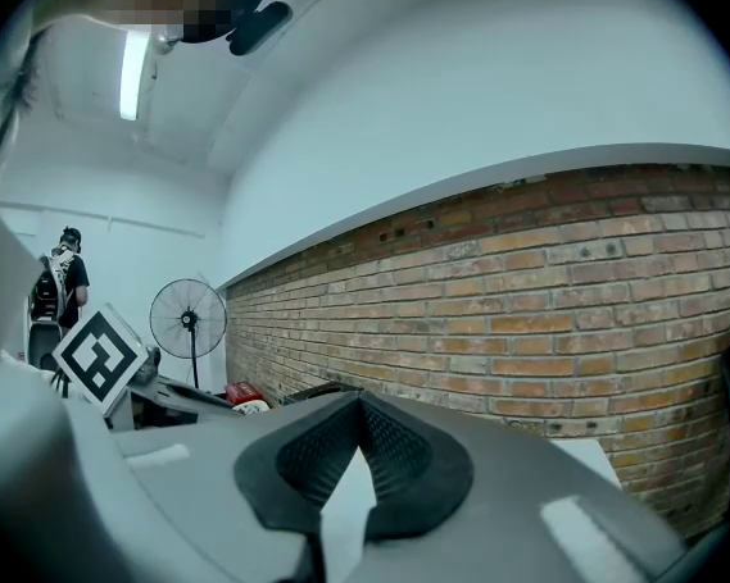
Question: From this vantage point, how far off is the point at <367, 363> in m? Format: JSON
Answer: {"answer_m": 0.76}

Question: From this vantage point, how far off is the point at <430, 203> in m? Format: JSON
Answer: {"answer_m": 0.66}

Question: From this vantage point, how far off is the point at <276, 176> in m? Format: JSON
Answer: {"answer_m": 1.22}

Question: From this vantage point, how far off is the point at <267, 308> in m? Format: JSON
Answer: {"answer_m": 1.37}

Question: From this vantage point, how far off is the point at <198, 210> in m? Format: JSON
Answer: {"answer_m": 2.06}

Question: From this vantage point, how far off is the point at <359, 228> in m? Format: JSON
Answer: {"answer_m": 0.86}

